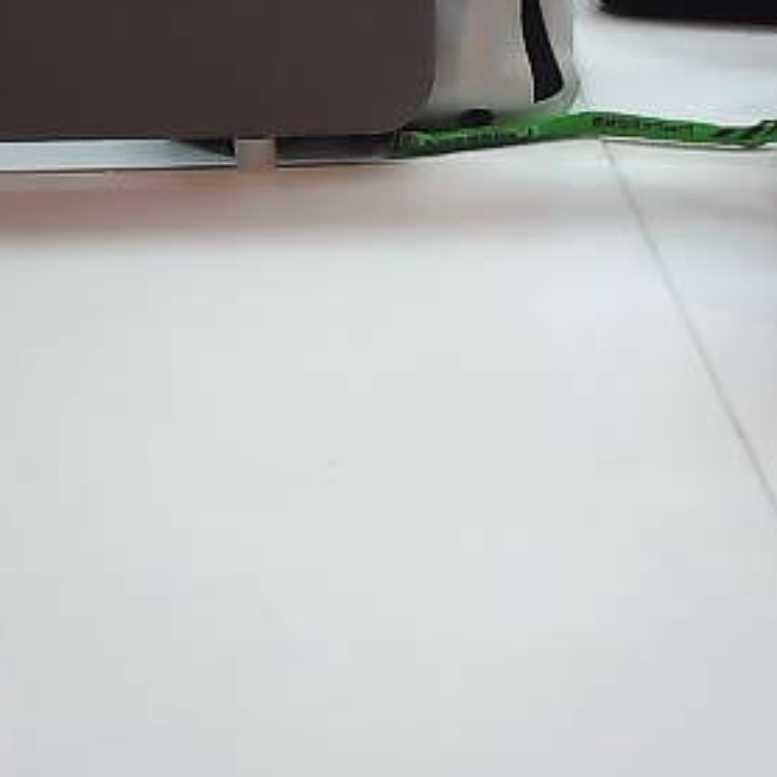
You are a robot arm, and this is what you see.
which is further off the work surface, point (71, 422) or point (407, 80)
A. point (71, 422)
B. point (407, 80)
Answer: B. point (407, 80)
